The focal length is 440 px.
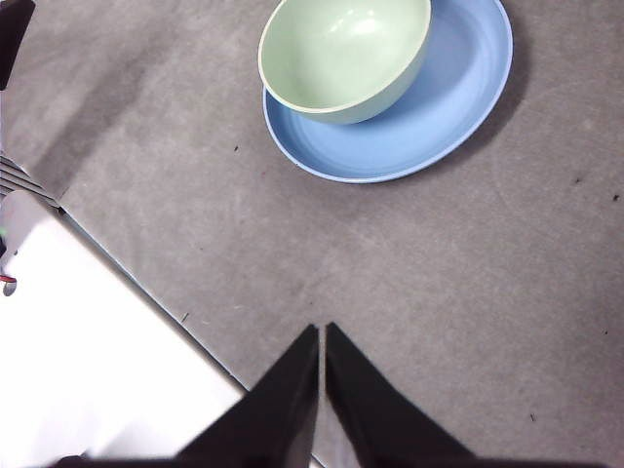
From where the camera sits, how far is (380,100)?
32.3 centimetres

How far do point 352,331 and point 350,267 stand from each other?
4.7 centimetres

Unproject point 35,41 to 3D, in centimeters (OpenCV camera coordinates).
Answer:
(-38.0, -25.6, 58.8)

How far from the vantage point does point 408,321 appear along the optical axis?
30.6 cm

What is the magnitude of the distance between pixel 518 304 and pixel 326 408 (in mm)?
147

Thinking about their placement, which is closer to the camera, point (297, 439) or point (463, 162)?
point (297, 439)

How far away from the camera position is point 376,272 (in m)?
0.325

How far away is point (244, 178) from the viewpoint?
395mm

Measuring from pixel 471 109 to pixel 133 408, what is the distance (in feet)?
1.171

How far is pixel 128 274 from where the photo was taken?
16.37 inches

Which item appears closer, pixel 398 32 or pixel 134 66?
pixel 398 32

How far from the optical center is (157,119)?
458mm

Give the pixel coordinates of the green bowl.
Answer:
(341, 55)

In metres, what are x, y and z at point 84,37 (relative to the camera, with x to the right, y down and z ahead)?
(-0.293, -0.243, 0.549)

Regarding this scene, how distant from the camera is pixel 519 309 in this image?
0.284 metres

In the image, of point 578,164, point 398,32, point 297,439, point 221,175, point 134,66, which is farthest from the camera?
point 134,66

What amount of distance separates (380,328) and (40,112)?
0.490m

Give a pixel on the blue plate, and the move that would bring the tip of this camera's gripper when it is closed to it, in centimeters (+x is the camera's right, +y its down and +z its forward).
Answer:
(444, 108), offset (9.6, -12.6, 22.0)

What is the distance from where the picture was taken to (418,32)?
13.27 inches
